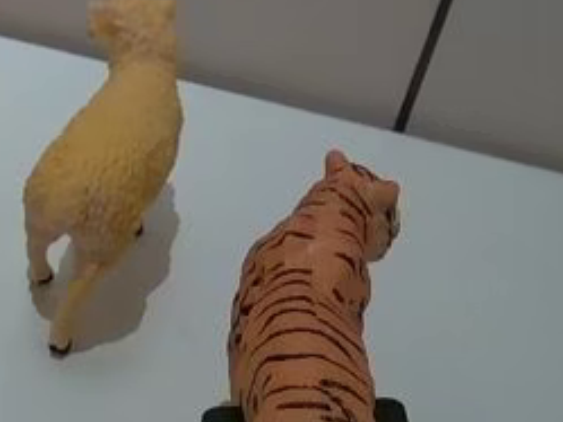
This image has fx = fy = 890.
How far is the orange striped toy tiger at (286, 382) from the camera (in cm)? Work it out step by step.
Actual size ~ 2.6 cm
Endpoints: (230, 381), (375, 386)
Apparent size = sqrt((375 - 230)**2 + (386 - 381)**2) = 145 px
Depth = focal length * actual size / apparent size = 890 * 2.6 / 145 = 16.0 cm
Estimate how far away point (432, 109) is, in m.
0.381
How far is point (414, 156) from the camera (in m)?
0.362
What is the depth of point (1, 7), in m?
0.354
